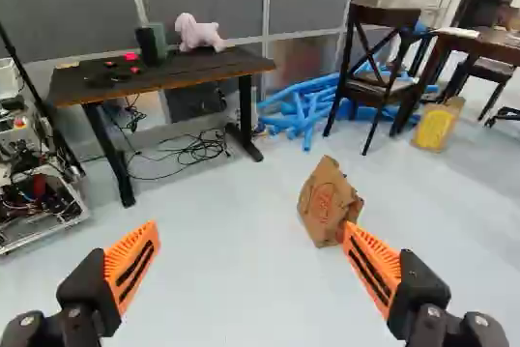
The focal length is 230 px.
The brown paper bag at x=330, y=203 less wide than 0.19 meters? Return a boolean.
false
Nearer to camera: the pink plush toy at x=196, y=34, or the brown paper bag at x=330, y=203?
the brown paper bag
